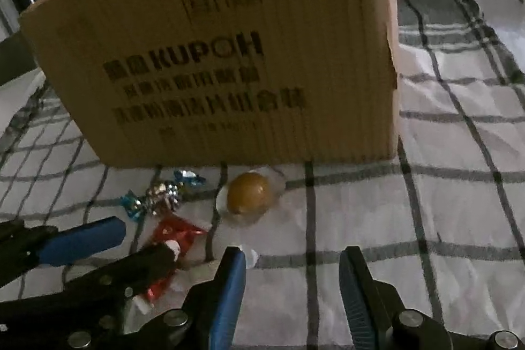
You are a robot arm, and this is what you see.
<question>If a lidar swept both from the same distance, which of the round brown pastry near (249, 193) or the tall cardboard box near (238, 38) would it hit with fewer beams?</question>
<answer>the round brown pastry</answer>
<question>If a list named the tall cardboard box near (238, 38) as the compact one and the round brown pastry as the bulky one, would the list contain an error?</question>
<answer>yes</answer>
